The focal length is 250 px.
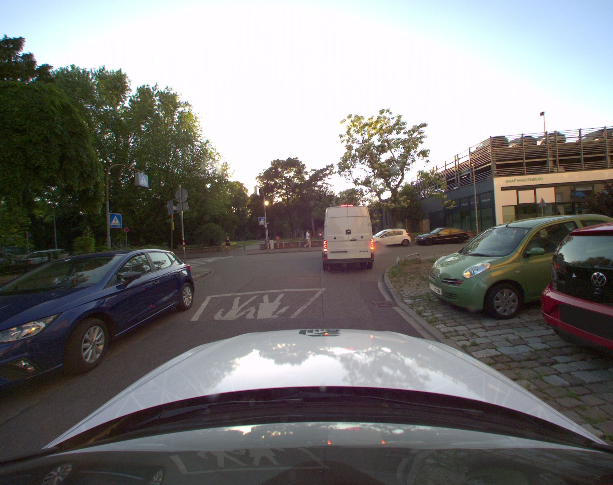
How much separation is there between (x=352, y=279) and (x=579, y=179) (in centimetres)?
2905

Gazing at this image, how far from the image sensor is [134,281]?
405 centimetres

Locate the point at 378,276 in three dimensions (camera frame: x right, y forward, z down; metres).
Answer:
(2.57, 8.80, 1.16)

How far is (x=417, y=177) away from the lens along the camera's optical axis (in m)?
24.7

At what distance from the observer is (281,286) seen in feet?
25.2

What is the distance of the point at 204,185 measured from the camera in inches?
1326

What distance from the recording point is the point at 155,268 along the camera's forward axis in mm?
4825

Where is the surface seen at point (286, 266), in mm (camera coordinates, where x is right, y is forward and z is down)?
(-930, 11920, 1125)

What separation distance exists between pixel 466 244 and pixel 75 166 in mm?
10019

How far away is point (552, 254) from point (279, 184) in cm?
4039

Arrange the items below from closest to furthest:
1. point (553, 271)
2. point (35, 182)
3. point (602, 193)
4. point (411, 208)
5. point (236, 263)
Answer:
1. point (553, 271)
2. point (35, 182)
3. point (602, 193)
4. point (236, 263)
5. point (411, 208)

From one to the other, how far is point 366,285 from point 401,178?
67.1 ft

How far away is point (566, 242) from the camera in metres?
2.79

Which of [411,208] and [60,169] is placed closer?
[60,169]

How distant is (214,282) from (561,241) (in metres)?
9.01

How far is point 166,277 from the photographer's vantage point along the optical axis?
4881 millimetres

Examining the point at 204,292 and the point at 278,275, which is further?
the point at 278,275

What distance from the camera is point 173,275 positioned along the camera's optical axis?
5.21m

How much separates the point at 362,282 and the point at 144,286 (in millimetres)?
5645

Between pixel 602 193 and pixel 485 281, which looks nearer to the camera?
pixel 485 281

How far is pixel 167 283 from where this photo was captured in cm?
493

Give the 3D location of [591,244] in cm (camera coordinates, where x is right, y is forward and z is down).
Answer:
(307, 258, 2)

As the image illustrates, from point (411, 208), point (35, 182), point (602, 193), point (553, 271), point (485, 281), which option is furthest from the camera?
point (411, 208)
